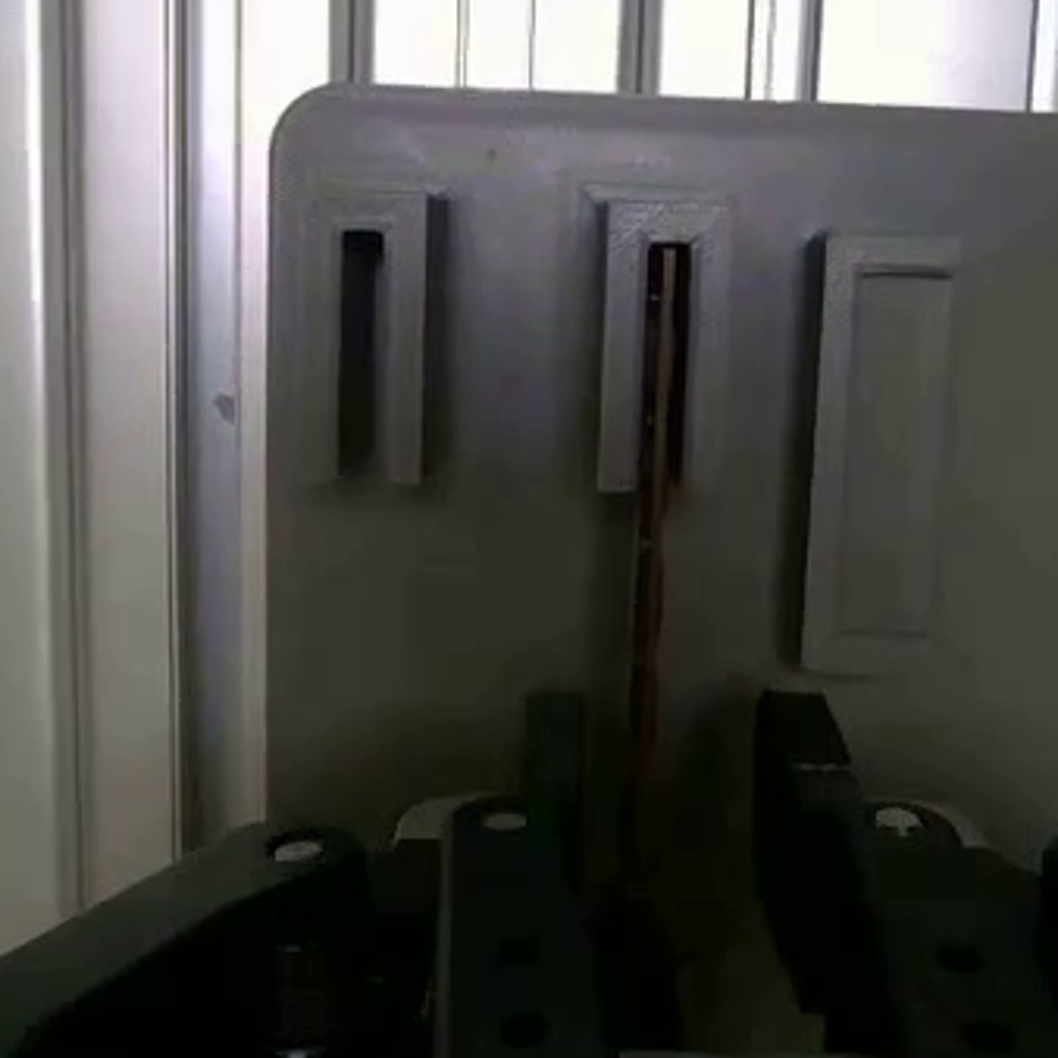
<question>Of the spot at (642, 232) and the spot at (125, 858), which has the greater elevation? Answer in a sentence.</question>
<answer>The one that's higher is the spot at (642, 232).</answer>
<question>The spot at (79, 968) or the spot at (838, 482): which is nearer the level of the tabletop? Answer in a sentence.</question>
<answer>Of the spot at (79, 968) and the spot at (838, 482), the spot at (838, 482) is lower.</answer>
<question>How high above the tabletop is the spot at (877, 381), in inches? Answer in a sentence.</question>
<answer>Measured up from the tabletop, the spot at (877, 381) is at 0.6 inches.</answer>
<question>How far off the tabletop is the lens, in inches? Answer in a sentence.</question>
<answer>The camera is 6.9 inches above the tabletop.</answer>
